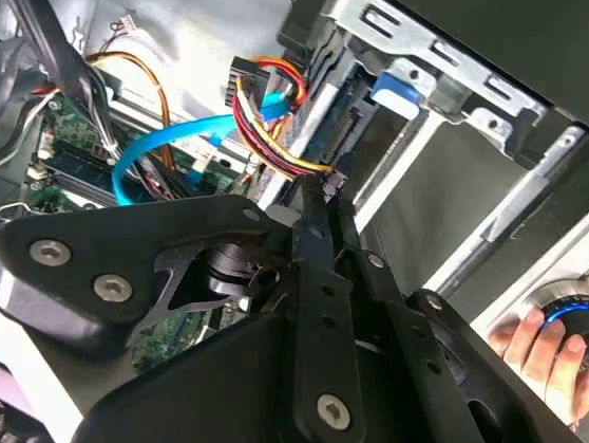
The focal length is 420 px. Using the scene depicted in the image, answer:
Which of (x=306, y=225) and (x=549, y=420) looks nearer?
(x=549, y=420)

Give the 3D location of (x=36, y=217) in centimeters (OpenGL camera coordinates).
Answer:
(-4.7, 0.1, -7.5)

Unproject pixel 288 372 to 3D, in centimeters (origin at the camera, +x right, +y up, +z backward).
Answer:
(-0.1, -2.5, -6.8)

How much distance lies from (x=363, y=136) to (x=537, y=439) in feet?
0.371

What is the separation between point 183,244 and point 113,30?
25.0cm

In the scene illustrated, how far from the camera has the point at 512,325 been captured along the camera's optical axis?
41.6 centimetres

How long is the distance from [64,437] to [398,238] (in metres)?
0.238

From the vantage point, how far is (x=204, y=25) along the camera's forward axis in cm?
28.2

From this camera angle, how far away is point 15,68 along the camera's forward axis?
0.212 metres

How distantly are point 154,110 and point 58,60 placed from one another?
12.6cm

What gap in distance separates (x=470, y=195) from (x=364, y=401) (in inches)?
6.64

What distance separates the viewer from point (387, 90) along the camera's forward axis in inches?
5.66

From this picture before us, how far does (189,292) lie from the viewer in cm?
10.4

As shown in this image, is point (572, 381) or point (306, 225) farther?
point (572, 381)

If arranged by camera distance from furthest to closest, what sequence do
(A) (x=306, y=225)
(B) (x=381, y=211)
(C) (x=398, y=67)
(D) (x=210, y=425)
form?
(B) (x=381, y=211), (C) (x=398, y=67), (A) (x=306, y=225), (D) (x=210, y=425)

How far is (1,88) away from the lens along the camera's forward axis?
0.712 ft

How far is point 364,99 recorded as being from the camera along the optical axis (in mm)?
156

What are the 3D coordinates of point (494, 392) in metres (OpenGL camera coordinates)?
(0.046, -0.040, -0.096)

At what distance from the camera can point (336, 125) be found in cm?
16.5

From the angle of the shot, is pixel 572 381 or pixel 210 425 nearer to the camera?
pixel 210 425

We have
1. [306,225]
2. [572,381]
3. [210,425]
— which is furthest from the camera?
[572,381]

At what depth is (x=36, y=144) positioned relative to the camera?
1.003 feet

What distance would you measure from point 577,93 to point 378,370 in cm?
11.2
